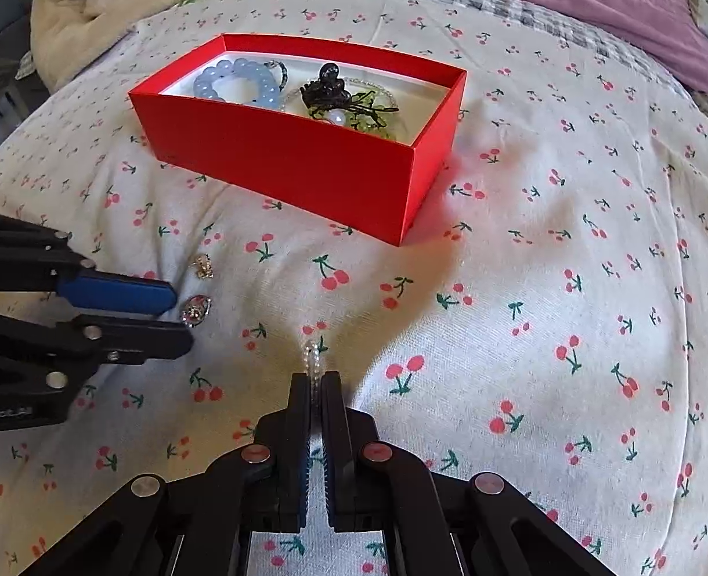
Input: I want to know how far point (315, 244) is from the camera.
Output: 16.5 centimeters
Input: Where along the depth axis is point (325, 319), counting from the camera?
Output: 14.5 centimeters
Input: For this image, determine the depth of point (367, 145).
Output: 12.9 centimeters
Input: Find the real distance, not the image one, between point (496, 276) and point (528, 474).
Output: 7.9 centimeters
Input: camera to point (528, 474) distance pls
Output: 10.9 centimeters
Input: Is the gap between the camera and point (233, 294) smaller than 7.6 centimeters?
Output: no
